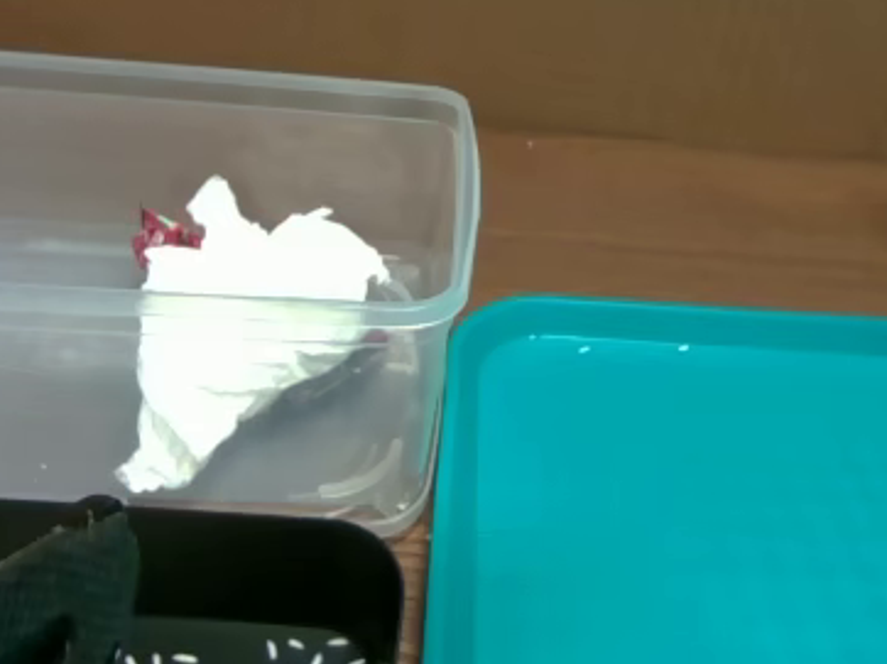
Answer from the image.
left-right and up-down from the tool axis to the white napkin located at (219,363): 11.0 cm left, 9.1 cm down
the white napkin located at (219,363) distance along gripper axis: 17.5 cm
